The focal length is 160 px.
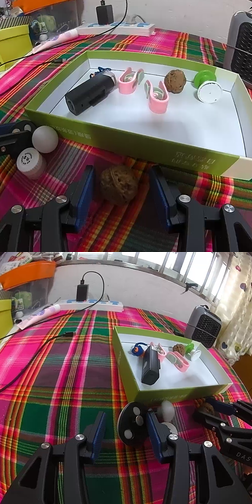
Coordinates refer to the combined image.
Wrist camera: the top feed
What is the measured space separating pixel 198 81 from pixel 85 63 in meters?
0.17

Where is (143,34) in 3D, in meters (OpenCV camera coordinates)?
(0.048, -0.249, 0.368)

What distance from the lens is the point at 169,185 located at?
0.09 metres

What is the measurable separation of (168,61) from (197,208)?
190 mm

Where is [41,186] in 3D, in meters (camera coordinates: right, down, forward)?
(-0.078, 0.056, 0.121)

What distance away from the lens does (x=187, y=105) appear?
0.18 m

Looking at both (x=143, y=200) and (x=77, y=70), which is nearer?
(x=143, y=200)

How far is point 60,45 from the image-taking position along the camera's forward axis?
36.7 cm

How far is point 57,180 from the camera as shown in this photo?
4.94 inches

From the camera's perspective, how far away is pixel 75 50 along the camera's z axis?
1.071ft

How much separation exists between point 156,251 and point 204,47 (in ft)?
1.40

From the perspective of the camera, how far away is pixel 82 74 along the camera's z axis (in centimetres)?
23.3

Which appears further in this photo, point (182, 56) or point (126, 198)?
point (182, 56)

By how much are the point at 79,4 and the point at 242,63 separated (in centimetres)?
64.7

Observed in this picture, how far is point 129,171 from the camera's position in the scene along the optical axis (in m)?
0.11

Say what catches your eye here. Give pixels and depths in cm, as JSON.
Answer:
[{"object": "brown wrinkled walnut", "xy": [118, 185], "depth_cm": 10.4}, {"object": "smooth white ball", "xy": [45, 139], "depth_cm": 12.7}, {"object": "green-and-white round cap", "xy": [207, 89], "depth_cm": 16.4}]

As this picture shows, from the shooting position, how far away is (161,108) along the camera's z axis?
0.17 meters

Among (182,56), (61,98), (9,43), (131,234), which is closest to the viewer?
(131,234)
